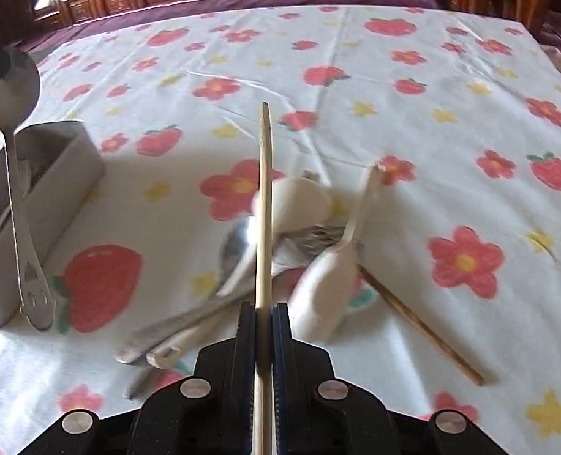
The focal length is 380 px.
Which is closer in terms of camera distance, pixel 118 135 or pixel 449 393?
pixel 449 393

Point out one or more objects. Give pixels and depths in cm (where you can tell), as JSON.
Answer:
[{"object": "fork", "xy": [315, 235], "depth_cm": 24.4}, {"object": "wooden chopstick", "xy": [264, 208]}, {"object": "flowered tablecloth", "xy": [449, 116], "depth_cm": 33.3}, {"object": "metal spoon", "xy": [11, 159]}]

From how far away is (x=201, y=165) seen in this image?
0.331 metres

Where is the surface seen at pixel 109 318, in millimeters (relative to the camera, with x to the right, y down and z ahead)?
(-118, 64, 238)

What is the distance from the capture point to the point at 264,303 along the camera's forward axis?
4.79 inches

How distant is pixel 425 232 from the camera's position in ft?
0.823

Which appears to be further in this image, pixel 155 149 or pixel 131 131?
pixel 131 131

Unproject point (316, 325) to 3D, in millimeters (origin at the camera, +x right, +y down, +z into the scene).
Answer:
(21, 56, 211)

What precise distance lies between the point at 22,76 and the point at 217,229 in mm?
176

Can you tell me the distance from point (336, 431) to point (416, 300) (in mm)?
164

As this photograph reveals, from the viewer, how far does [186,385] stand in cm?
7.9

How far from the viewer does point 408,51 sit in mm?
435

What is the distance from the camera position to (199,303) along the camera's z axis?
0.239 metres

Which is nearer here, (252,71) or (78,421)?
(78,421)

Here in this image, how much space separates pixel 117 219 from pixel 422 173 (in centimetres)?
25.6

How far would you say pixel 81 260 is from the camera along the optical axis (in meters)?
0.275

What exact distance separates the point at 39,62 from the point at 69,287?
74.5 centimetres

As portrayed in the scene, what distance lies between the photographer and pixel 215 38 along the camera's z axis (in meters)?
0.545
